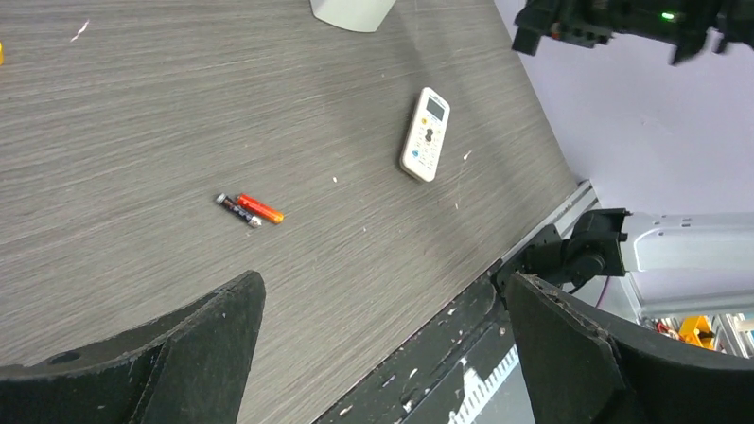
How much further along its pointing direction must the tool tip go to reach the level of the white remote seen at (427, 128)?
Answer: 34.7 centimetres
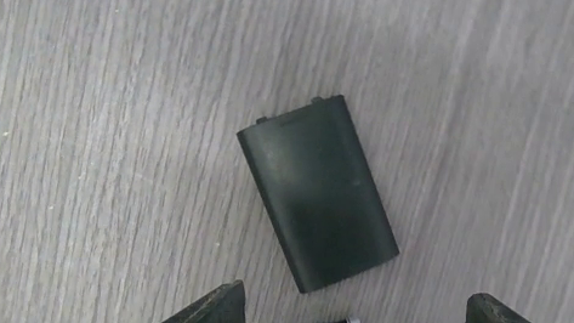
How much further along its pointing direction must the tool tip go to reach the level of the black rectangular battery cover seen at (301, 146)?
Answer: 5.6 centimetres
